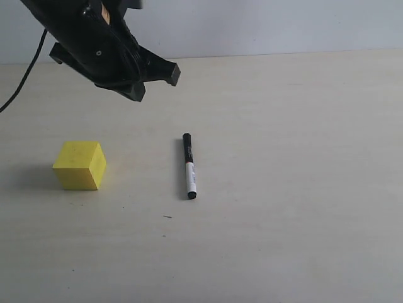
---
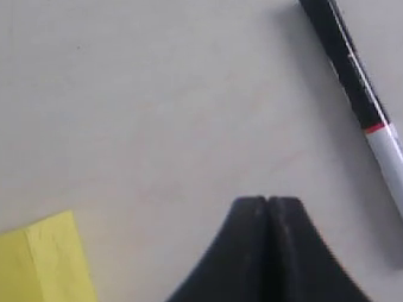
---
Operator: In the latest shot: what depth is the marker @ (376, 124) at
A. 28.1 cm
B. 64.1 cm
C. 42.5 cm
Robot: A. 28.1 cm
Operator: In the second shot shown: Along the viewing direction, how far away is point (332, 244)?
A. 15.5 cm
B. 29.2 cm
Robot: B. 29.2 cm
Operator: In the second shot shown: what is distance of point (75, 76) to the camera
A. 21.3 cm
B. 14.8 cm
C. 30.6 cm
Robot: C. 30.6 cm
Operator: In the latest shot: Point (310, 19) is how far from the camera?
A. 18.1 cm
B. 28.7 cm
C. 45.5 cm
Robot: B. 28.7 cm
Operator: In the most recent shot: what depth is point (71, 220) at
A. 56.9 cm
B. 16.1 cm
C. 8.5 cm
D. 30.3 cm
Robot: D. 30.3 cm
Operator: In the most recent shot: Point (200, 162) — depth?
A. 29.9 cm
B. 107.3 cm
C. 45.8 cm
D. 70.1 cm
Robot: A. 29.9 cm
